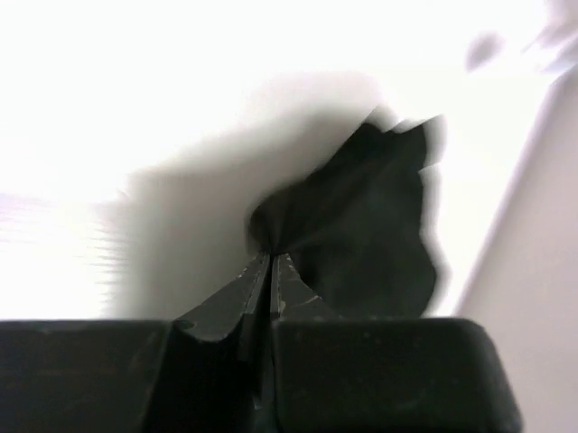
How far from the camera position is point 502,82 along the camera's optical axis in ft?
1.838

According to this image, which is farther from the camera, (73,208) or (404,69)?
(404,69)

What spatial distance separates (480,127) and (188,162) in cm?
50.0

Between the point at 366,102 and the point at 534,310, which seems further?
the point at 534,310

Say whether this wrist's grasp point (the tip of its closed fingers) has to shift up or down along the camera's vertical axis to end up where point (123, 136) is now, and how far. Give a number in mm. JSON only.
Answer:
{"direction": "up", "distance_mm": 69}

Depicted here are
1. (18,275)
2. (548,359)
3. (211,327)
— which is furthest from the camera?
(548,359)

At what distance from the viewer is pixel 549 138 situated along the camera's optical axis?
0.658 m

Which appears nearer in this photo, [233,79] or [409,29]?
[233,79]

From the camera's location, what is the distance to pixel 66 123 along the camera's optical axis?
19.5 cm

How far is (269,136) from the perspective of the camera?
291 mm

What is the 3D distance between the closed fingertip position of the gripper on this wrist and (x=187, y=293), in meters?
0.160

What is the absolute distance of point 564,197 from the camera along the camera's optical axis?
0.632 meters

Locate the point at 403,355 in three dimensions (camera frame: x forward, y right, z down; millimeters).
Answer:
(32, 10, 12)

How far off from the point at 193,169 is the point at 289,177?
0.310ft

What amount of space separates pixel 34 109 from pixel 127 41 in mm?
63

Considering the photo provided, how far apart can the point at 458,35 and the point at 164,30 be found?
15.08 inches

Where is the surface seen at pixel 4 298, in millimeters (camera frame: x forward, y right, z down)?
(200, -165, 44)

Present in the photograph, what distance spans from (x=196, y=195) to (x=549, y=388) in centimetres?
70.0

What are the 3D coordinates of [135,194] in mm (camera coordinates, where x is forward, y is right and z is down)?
(232, -103, -18)

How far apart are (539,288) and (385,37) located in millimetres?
554

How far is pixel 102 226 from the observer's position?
0.225 meters

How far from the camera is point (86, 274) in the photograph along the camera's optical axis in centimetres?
22.7

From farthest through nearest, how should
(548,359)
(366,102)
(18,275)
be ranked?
(548,359) → (366,102) → (18,275)

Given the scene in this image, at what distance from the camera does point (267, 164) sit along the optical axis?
0.298 m

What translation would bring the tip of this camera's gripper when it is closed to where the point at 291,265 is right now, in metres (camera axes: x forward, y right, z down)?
(-0.024, 0.006, -0.001)

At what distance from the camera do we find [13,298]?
8.03 inches

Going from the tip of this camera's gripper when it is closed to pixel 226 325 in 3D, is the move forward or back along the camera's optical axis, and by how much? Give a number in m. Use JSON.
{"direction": "back", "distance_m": 0.075}
